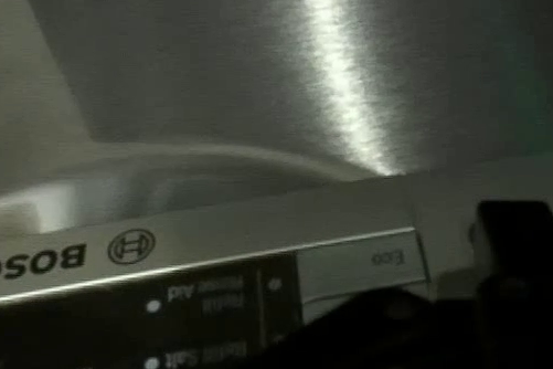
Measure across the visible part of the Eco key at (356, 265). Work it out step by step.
Physical span: about 2.8 cm
Edge pixels: (299, 276), (419, 255)
Apparent span = sqrt((419 - 299)^2 + (276 - 255)^2) = 122 px
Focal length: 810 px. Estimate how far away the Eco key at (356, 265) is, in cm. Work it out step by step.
Distance from the camera = focal length * physical span / apparent span = 810 * 2.8 / 122 = 18.6 cm
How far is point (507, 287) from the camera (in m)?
0.13
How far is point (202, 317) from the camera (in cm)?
18.1
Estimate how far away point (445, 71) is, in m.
0.27
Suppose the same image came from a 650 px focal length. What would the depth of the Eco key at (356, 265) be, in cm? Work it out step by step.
Distance from the camera = focal length * physical span / apparent span = 650 * 2.8 / 122 = 14.9 cm
